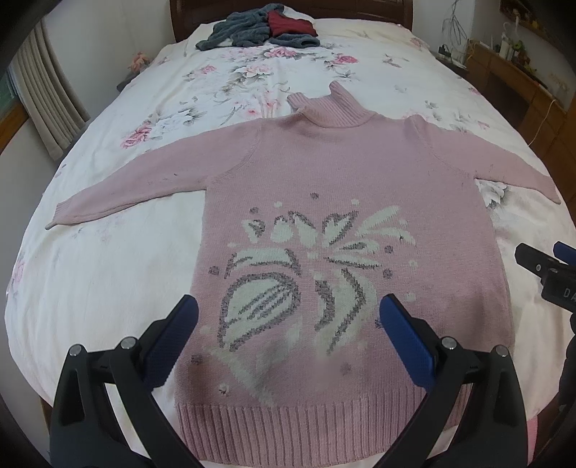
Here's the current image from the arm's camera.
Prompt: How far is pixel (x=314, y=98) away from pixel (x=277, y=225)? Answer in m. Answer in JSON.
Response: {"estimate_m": 0.385}

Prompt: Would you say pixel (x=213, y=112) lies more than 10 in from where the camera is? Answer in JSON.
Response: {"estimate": true}

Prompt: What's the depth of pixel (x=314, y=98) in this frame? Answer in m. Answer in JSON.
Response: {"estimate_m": 0.463}

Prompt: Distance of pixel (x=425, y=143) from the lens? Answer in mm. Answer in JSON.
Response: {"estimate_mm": 340}

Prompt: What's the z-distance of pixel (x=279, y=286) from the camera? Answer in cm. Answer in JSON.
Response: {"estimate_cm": 22.8}

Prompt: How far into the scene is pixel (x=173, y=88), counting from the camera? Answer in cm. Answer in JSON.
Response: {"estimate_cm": 55.2}

